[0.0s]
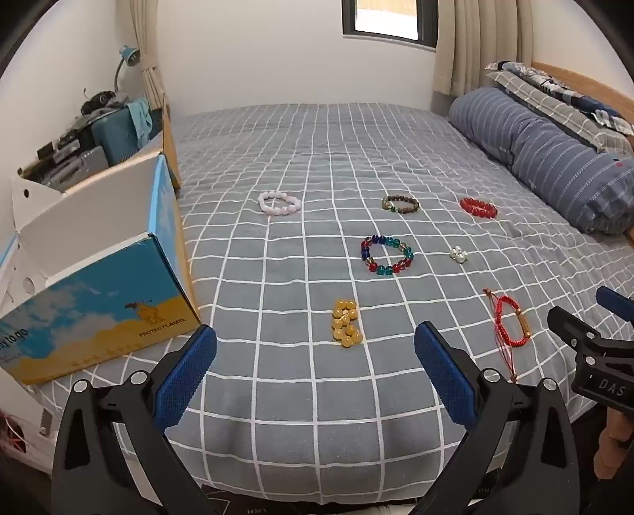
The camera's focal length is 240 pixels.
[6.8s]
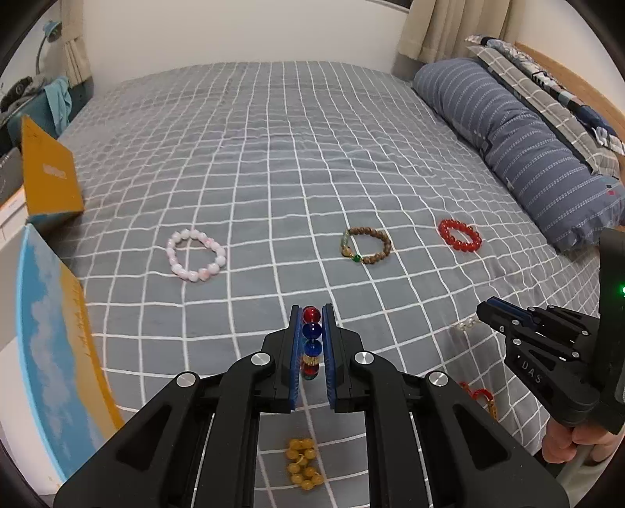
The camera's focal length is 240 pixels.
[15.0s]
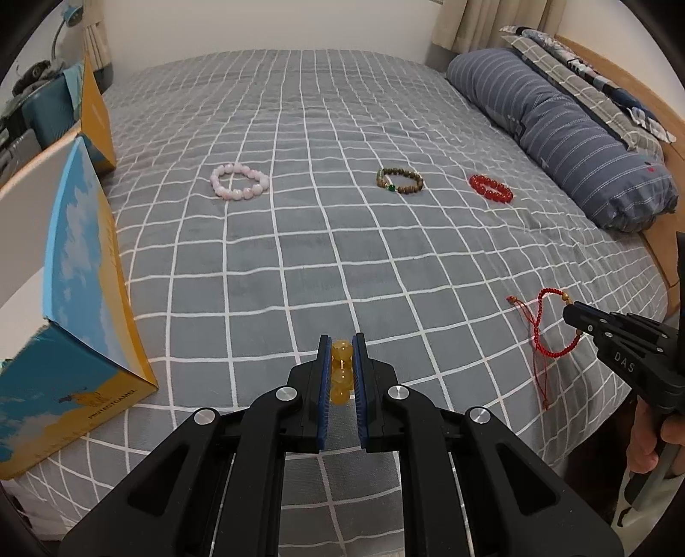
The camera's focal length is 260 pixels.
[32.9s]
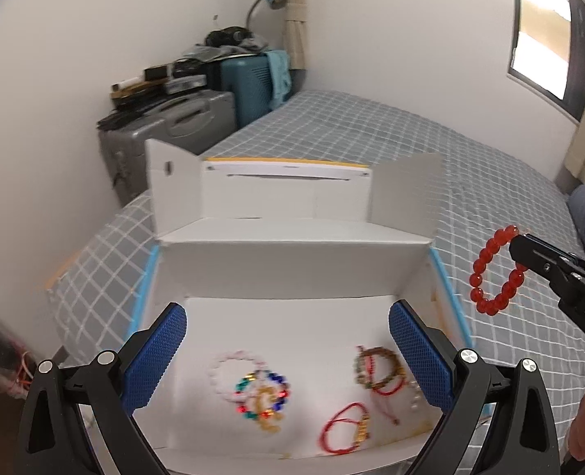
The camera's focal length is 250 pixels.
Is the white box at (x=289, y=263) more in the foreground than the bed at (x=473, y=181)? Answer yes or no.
Yes.
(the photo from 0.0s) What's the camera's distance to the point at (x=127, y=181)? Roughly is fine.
27 cm.
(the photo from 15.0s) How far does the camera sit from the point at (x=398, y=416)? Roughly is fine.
7 cm.
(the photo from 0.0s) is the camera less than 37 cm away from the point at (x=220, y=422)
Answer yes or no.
Yes.
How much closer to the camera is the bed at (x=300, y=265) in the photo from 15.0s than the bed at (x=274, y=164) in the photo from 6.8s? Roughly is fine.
16 cm.
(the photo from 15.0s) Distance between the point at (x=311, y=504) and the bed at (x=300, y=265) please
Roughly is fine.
18 cm.
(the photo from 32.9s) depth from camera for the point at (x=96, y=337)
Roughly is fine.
27 cm.
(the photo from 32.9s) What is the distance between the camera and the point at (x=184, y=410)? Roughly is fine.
23 cm.
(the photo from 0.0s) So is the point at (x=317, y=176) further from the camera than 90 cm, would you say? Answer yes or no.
No.
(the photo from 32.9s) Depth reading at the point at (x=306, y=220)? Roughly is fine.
47 cm.
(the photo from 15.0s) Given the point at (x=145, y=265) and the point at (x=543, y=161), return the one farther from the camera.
The point at (x=543, y=161).
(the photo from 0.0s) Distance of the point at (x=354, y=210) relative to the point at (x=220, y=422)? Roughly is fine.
32 cm.
